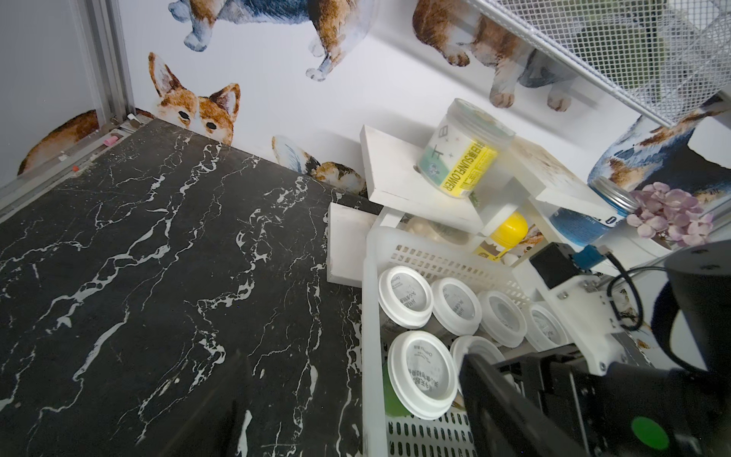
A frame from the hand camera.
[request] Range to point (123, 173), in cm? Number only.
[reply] 35
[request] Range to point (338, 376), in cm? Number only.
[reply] 29
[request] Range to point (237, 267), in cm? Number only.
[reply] 33
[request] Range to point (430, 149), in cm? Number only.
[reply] 32
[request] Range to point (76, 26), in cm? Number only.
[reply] 35
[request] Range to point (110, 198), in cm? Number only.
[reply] 32
